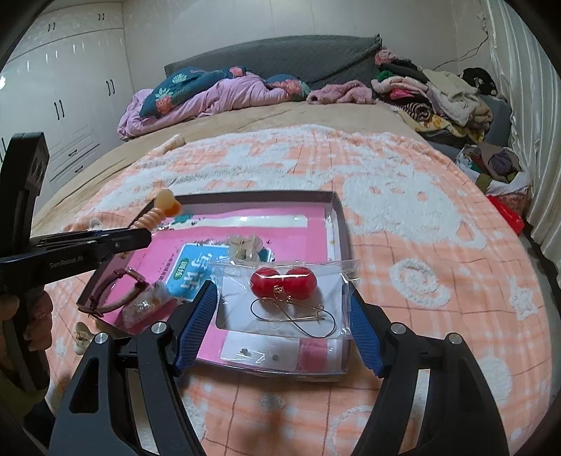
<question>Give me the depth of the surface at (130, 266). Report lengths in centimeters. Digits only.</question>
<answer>25.9</answer>
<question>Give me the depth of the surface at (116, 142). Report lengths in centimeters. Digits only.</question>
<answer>189.0</answer>
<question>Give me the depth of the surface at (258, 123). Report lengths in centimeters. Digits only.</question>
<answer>83.0</answer>
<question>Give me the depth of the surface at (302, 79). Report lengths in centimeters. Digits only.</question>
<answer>151.2</answer>
